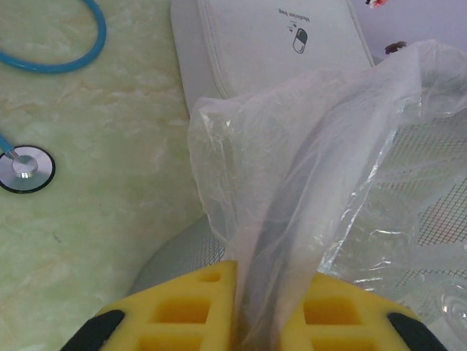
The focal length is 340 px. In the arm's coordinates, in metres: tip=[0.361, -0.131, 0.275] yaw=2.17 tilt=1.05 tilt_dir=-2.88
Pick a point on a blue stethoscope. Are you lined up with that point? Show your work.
Blue stethoscope: at (24, 169)
Spot straight below the gripper: (253, 256)
Offset right in the image ≈ -0.094 m
Offset up in the image ≈ 0.095 m
Image right, in the arm's axes = (cos(yaw), sin(yaw)) = (cos(2.17), sin(2.17)) = (-0.564, 0.826)
Image up, in the arm's axes = (-sin(yaw), cos(yaw)) = (-0.826, -0.564)
Move = offset right × image right + offset up × image up = -0.094 × (-0.564, 0.826) + 0.095 × (-0.826, -0.564) = (-0.025, -0.131) m
Goal = tip + move = (0.361, -0.131) + (-0.025, -0.131) = (0.336, -0.262) m
Length of the move = √((-0.025)² + (-0.131)²) = 0.133 m
Lined up (within 0.02 m)? 0.133 ≥ 0.02, so no
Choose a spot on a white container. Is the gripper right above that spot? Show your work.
White container: at (259, 22)
Spot straight below the gripper: (253, 256)
Offset right in the image ≈ 0.094 m
Offset up in the image ≈ 0.289 m
Image right, in the arm's axes = (cos(yaw), sin(yaw)) = (cos(2.17), sin(2.17)) = (-0.564, 0.826)
Image up, in the arm's axes = (-sin(yaw), cos(yaw)) = (-0.826, -0.564)
Move = offset right × image right + offset up × image up = 0.094 × (-0.564, 0.826) + 0.289 × (-0.826, -0.564) = (-0.292, -0.085) m
Goal = tip + move = (0.361, -0.131) + (-0.292, -0.085) = (0.069, -0.216) m
Length of the move = √((-0.292)² + (-0.085)²) = 0.304 m
Lined up (within 0.02 m)? 0.304 ≥ 0.02, so no
